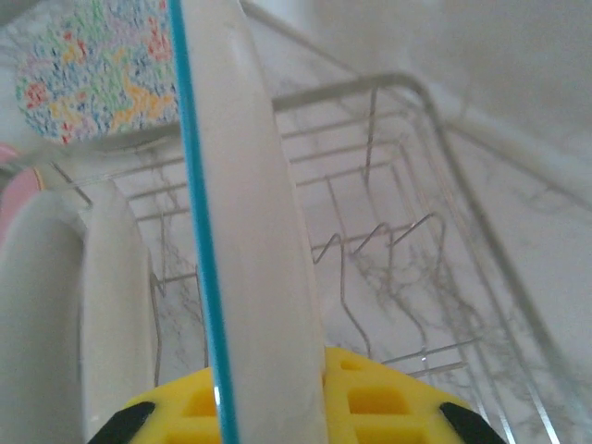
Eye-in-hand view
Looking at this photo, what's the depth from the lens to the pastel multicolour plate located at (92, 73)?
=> 0.419 metres or so.
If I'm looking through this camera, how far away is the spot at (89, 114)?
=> 0.394 metres from the camera.
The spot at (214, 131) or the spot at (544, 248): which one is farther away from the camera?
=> That's the spot at (544, 248).
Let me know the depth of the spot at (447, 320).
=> 0.289 metres from the camera.
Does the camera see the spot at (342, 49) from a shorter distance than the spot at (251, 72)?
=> No.
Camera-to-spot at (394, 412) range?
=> It's roughly 0.063 metres from the lens.
